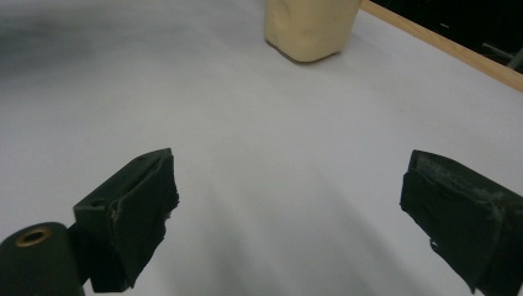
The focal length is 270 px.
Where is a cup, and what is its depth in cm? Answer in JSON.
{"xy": [311, 25], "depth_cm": 26.8}
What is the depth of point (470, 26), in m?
1.450
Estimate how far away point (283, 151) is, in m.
0.221
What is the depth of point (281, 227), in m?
0.177
